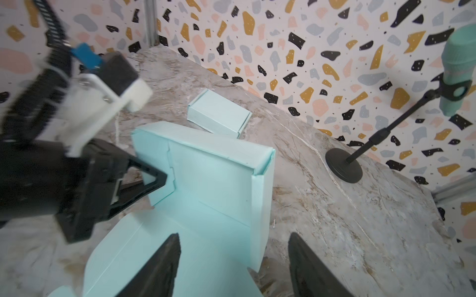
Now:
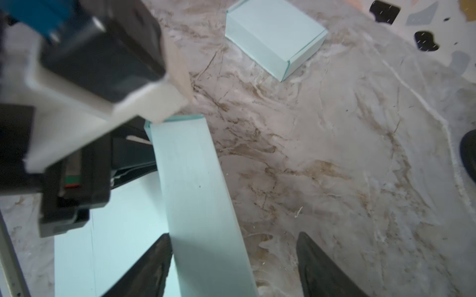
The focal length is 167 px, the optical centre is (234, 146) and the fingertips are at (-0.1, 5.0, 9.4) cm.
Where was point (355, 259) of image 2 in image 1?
[311, 238]
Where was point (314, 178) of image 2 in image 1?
[274, 198]
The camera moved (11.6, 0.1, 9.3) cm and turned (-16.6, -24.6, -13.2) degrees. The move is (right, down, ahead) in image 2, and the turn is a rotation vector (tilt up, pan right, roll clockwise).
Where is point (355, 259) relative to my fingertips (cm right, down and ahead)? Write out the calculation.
In image 1: (311, 238)
Lens distortion: small
Without the rotation = (311, 238) rotated by (16.6, 24.6, 13.2) degrees = (379, 226)
Shift in y = 226 − 259 = -33 px
Pixels from centre = 226 − 146 = 80 px
Depth = (focal length × move down − pixels from centre × move ahead) ÷ shift = (167 × 0.1 − 80 × 9.3) ÷ (-33) = (16.7 − 744) ÷ (-33) = -727.3 ÷ (-33) = 22.0 cm
Right of the camera ≈ 16.0 cm
Down from the camera ≈ 14.0 cm
Offset = (right, down, depth) − fingertips = (16.0, 14.0, 22.0) − (-0.1, 5.0, 9.4) = (16.1, 9.0, 12.6) cm
Would the fingertips close on that exact spot? no
